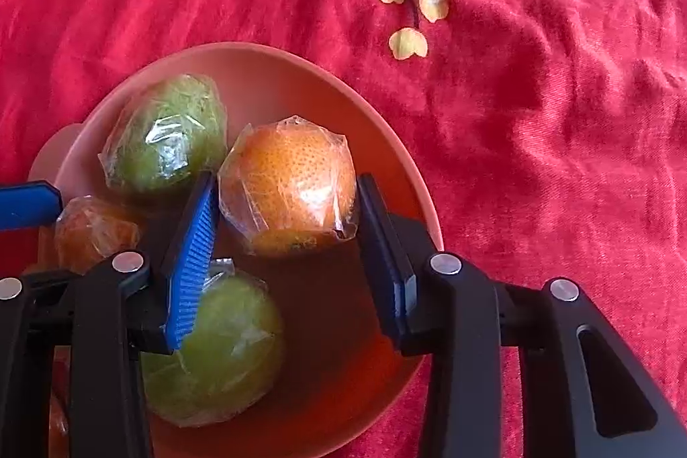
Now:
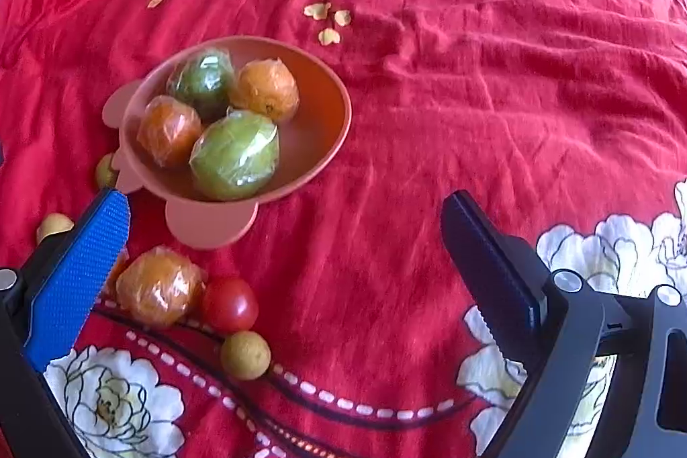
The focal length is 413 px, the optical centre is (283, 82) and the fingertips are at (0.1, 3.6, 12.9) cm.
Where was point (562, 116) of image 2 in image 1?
out of view
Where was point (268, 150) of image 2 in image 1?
[258, 362]
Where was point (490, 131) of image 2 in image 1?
[670, 309]
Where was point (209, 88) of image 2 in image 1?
[166, 180]
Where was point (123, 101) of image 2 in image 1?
[51, 165]
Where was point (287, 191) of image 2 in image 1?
out of view
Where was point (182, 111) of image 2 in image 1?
[104, 245]
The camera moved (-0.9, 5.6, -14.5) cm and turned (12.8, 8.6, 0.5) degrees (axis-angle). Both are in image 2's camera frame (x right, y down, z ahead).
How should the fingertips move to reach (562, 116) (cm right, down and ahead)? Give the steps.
In image 1: out of view, so can't triangulate
Depth by eye ≈ 22.1 cm
Right of the camera ≈ 17.9 cm
Down from the camera ≈ 2.2 cm
From the fingertips = (right, down, depth) - fingertips = (17.9, 2.2, 22.1) - (0.1, 3.6, 12.9) = (17.8, -1.4, 9.2) cm
Between the fingers? no
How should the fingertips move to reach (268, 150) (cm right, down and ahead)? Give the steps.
In image 1: (258, 362)
Lens distortion: too large to triangulate
Depth by eye ≈ 21.1 cm
Right of the camera = (x - centre x) × depth / focal length = (268 - 283) × 21.1 / 413 = -0.8 cm
Down from the camera = (y - centre y) × depth / focal length = (150 - 82) × 21.1 / 413 = 3.5 cm
From the fingertips = (right, down, depth) - fingertips = (-0.8, 3.5, 21.1) - (0.1, 3.6, 12.9) = (-0.9, -0.1, 8.2) cm
Between the fingers? no
